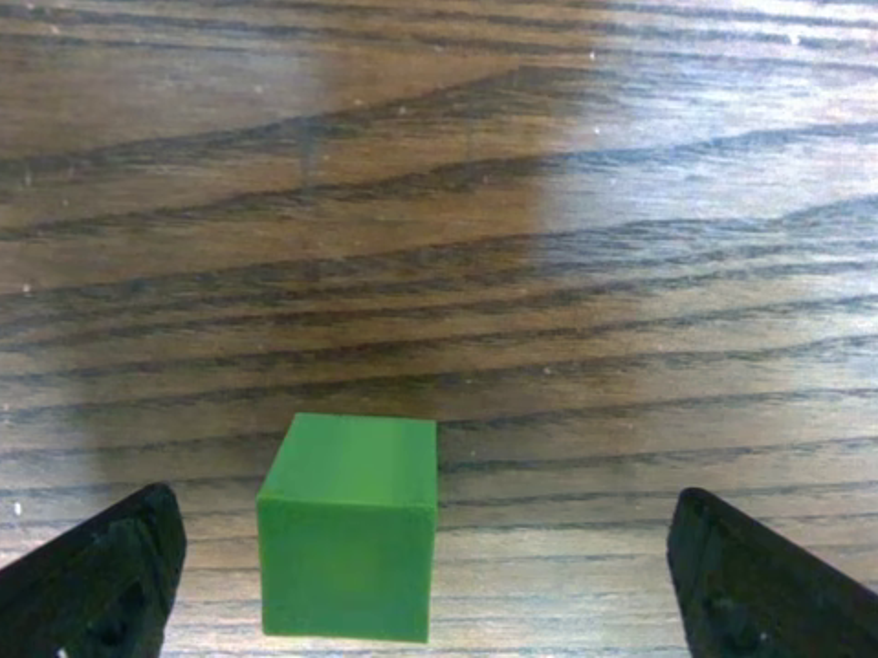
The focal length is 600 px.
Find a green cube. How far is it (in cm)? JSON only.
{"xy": [347, 526], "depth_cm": 8.5}
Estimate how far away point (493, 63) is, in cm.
8.9
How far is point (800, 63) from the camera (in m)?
0.089
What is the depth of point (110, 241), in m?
0.098
